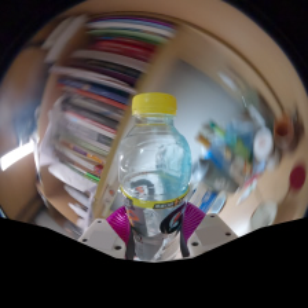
which is deeper the spot at pixel <124, 91> or the spot at pixel <206, 166> spot at pixel <206, 166>
If I'm looking through this camera, how far away is the bookshelf at <90, 97> (cm)? 26.8
Can you tell how far the spot at pixel <99, 149> is from the camera (cm)? 34.5
Give me the range from the camera to the spot at pixel <245, 84>. In cm, please. 25.5
what is distance between the bookshelf at <90, 97> and the spot at pixel <226, 63>
In cm, please. 41.2
